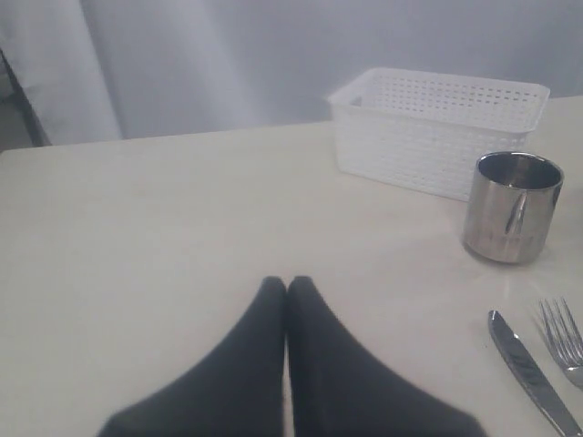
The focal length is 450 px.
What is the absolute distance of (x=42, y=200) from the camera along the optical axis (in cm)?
53.0

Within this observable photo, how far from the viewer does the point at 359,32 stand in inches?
35.28

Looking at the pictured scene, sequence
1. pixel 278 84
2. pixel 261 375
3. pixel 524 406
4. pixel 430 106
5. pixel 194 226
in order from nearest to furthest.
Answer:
pixel 261 375
pixel 524 406
pixel 194 226
pixel 430 106
pixel 278 84

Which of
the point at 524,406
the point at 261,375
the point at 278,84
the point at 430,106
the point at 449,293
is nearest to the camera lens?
the point at 261,375

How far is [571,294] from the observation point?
1.218 ft

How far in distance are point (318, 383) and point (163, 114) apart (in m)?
0.904

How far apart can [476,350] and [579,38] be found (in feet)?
2.971

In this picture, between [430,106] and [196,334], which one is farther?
[430,106]

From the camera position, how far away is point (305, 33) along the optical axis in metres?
0.883

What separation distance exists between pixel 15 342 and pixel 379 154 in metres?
0.392

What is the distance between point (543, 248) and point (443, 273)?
0.105 metres

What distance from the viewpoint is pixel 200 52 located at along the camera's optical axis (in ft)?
2.836

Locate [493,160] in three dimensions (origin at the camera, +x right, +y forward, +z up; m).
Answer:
(0.178, 0.396, 0.033)

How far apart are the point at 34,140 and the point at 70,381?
2.401 feet

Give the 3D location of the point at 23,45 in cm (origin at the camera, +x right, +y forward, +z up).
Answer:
(-46.4, 78.7, 26.7)

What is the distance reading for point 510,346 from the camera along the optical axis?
1.065 ft

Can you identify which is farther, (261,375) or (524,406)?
(524,406)

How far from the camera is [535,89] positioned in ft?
1.743

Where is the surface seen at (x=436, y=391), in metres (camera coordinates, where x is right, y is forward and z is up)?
(0.098, 0.303, -0.129)

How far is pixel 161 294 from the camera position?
39.1 centimetres

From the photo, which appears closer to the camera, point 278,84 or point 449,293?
point 449,293

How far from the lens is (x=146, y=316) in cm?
37.0

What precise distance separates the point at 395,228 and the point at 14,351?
34.9cm
